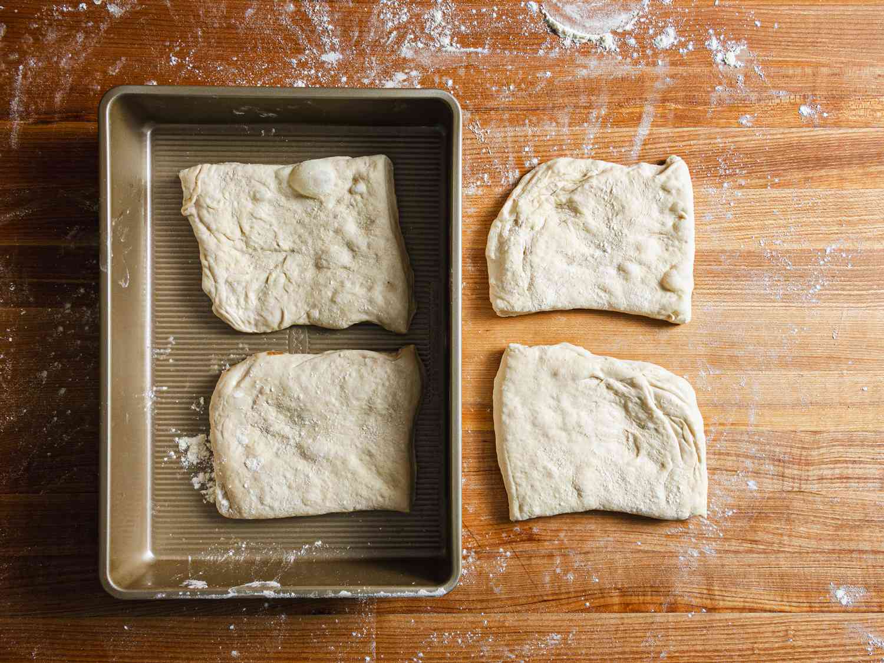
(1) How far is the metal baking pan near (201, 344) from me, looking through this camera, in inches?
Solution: 19.2
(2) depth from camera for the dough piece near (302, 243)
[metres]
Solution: 0.479
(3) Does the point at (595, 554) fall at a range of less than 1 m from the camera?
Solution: Yes.
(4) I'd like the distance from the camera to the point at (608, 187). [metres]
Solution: 0.481
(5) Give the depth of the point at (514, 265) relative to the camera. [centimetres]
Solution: 47.9
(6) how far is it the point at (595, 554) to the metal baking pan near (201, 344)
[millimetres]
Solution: 310
